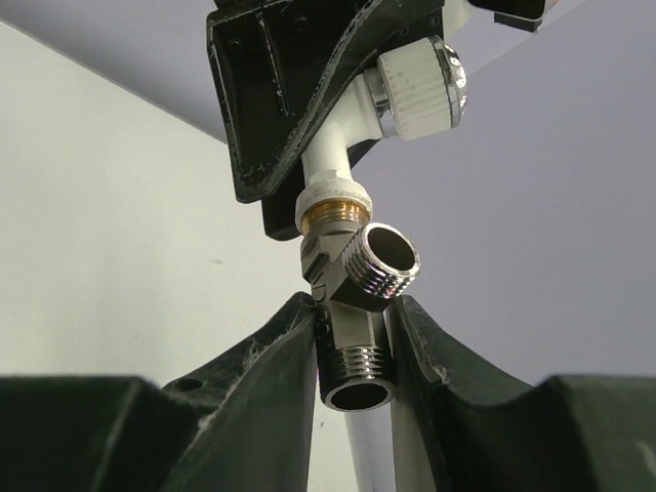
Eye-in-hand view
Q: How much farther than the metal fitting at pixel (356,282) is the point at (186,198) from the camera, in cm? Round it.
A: 61 cm.
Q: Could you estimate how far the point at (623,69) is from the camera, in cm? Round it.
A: 66 cm.
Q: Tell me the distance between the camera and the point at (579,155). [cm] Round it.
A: 68 cm.
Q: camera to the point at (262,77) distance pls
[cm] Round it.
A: 18 cm.
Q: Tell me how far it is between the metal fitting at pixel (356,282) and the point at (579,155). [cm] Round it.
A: 70 cm.
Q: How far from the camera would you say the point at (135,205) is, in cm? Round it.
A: 65 cm.
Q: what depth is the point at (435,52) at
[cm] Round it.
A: 17 cm.
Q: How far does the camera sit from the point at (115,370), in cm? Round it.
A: 53 cm.
